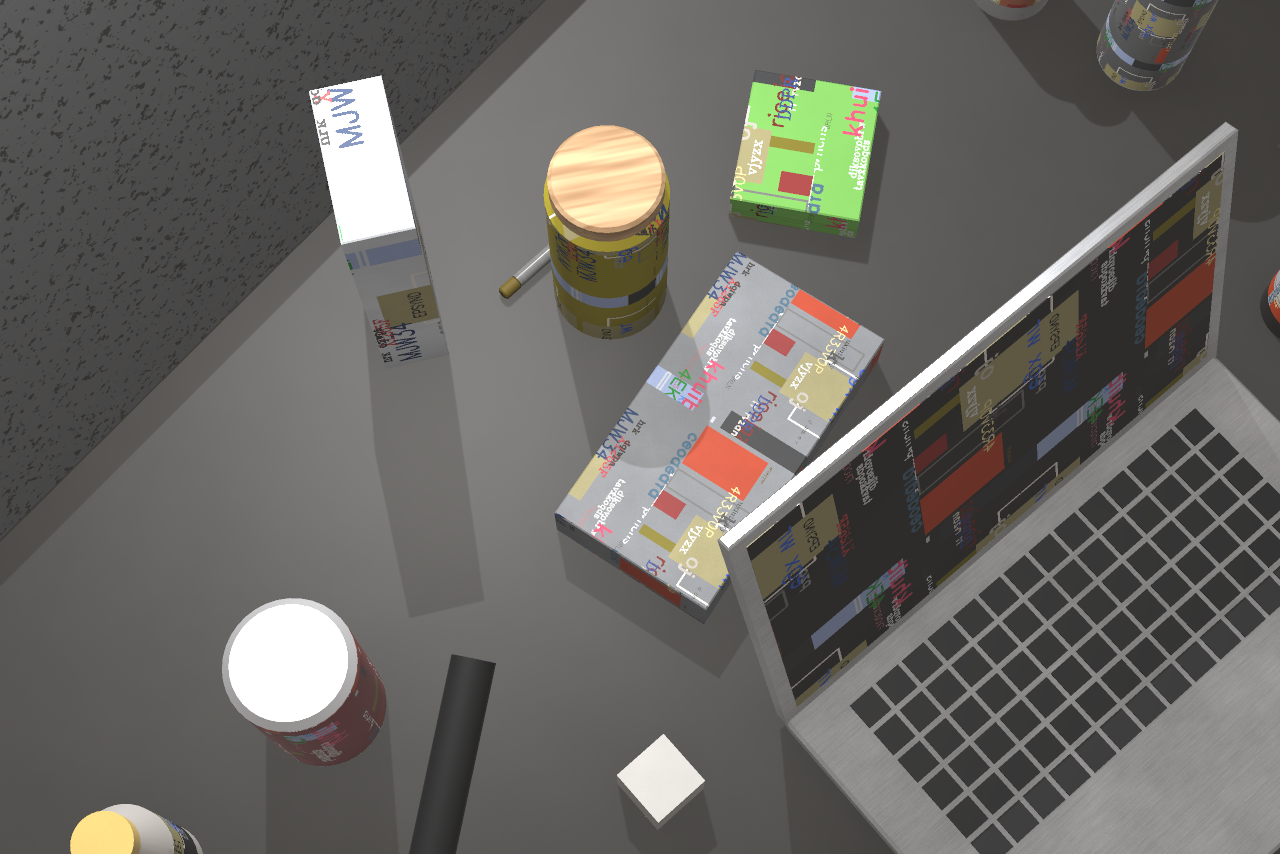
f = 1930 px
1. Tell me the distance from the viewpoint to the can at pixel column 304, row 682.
933 millimetres
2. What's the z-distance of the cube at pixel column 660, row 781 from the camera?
1007 millimetres
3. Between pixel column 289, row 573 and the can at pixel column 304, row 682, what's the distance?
152 millimetres
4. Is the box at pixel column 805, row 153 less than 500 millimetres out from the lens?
No
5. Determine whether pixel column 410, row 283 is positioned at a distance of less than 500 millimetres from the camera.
No
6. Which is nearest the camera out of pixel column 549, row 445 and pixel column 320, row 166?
Pixel column 549, row 445
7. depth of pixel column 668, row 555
1041 millimetres
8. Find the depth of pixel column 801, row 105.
1139 millimetres
